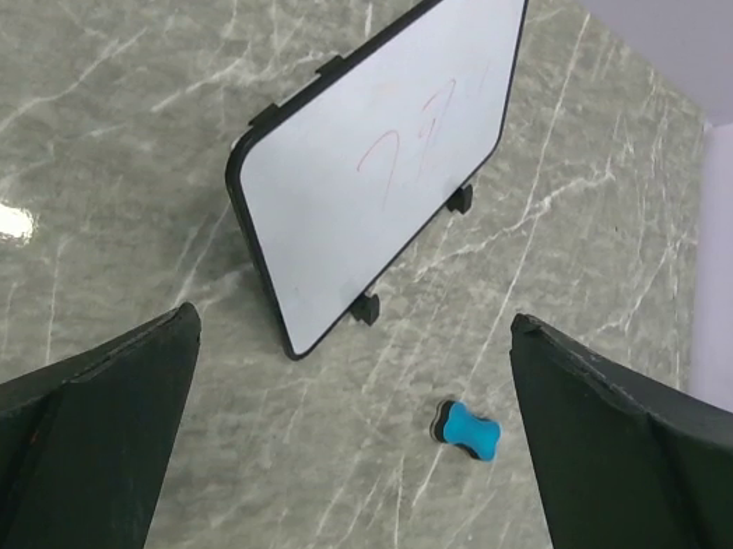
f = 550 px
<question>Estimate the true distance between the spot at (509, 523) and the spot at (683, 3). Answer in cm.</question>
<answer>63.9 centimeters</answer>
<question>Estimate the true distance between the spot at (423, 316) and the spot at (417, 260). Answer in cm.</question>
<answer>5.2 centimeters</answer>
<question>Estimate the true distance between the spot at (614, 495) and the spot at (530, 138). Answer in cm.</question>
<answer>56.8 centimeters</answer>
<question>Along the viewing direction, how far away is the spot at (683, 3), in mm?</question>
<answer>646 millimeters</answer>
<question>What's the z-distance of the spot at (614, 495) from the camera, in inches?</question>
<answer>3.5 inches</answer>
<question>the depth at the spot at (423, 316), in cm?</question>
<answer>50.7 centimeters</answer>
